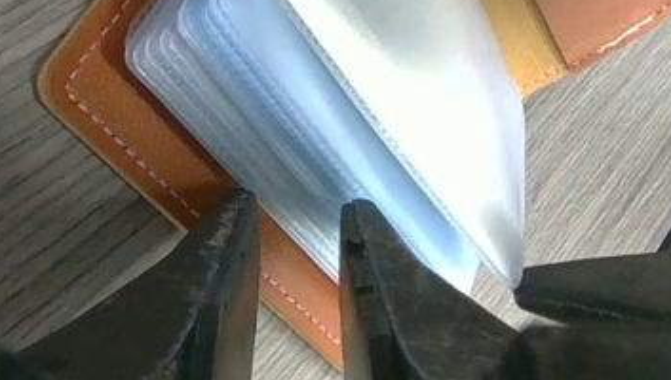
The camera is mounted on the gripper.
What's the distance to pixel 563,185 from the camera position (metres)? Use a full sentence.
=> The depth of pixel 563,185 is 0.250 metres.
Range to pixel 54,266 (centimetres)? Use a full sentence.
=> The depth of pixel 54,266 is 13.1 centimetres.
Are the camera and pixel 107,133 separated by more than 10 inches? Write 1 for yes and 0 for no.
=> 0
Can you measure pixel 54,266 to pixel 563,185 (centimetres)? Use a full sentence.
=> The estimated distance from pixel 563,185 to pixel 54,266 is 16.5 centimetres.
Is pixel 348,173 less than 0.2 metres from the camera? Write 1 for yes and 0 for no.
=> 1
